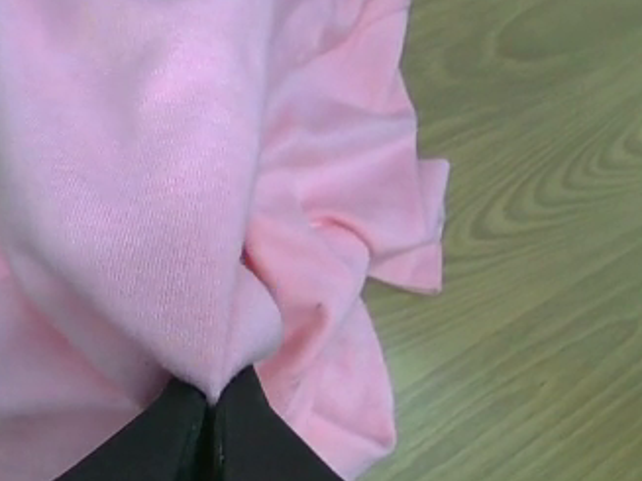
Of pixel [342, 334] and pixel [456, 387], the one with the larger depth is pixel [456, 387].
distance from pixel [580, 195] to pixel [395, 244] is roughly 13.3 cm
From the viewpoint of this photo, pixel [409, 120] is 30.6 cm away.
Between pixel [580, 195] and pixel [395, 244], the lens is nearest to pixel [395, 244].
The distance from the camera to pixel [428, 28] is 34.8 cm.
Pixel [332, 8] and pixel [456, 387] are 16.1 cm apart.
